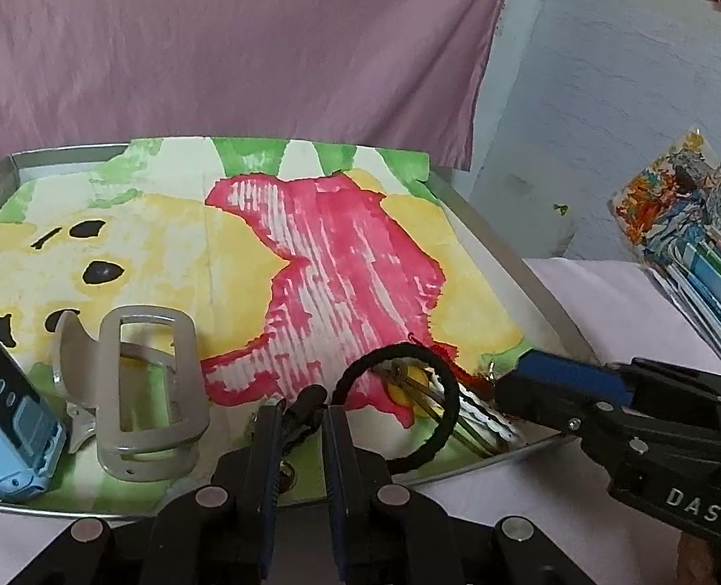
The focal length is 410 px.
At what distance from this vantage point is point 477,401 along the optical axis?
17.8 centimetres

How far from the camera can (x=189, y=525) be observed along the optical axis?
6.3 centimetres

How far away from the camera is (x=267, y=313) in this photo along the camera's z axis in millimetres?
197

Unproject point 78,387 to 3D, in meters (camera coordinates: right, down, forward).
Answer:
(-0.084, 0.028, 0.098)

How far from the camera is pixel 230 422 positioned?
146mm

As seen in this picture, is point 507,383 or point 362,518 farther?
point 507,383

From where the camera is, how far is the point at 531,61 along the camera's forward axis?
1.113 m

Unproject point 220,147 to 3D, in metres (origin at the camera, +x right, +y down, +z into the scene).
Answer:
(-0.099, -0.107, 0.270)

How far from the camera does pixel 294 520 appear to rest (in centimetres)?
12.4

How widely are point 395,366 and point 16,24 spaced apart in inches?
34.58

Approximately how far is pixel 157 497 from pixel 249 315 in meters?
0.100

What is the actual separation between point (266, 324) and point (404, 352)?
6.9 centimetres

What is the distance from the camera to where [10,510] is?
82 mm

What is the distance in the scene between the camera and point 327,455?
97mm

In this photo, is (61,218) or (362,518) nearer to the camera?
(362,518)

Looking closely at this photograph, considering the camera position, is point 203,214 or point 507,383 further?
point 203,214

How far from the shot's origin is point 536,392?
0.489ft

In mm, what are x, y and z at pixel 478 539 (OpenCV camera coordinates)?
(26, 50, 70)

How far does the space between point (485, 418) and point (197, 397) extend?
126mm

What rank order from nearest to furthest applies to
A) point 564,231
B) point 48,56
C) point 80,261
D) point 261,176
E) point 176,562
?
point 176,562, point 80,261, point 261,176, point 48,56, point 564,231

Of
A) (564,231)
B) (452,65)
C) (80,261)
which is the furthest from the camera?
(564,231)

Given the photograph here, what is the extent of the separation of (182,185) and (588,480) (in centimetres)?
31.3

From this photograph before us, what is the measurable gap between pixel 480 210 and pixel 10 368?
4.894ft
